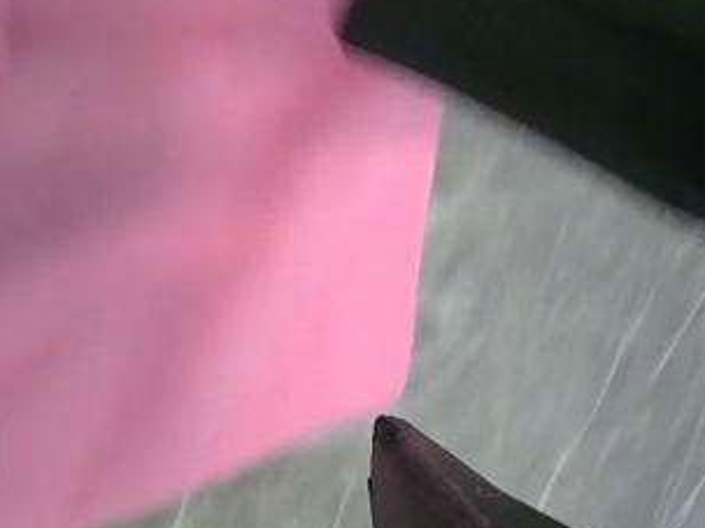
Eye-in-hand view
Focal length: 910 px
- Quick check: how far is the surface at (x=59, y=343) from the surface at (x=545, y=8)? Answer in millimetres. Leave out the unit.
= 148
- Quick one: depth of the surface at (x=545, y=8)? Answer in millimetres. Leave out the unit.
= 151
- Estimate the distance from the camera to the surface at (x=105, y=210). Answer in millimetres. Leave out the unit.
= 232
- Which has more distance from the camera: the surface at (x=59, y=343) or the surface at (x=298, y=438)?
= surface at (x=298, y=438)
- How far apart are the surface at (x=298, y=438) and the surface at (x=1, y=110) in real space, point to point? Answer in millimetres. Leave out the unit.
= 155
